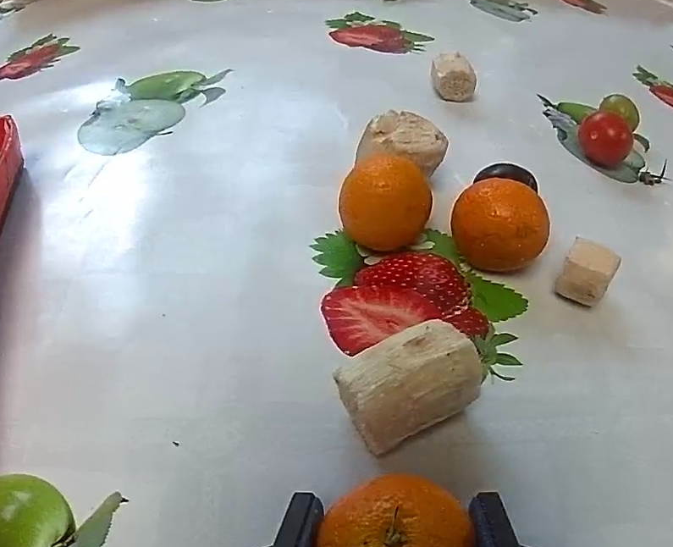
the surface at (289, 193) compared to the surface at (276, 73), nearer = surface at (289, 193)
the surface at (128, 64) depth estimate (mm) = 317
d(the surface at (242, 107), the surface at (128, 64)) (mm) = 116
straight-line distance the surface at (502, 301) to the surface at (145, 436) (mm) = 131
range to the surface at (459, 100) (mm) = 287
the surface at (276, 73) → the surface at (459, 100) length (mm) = 109
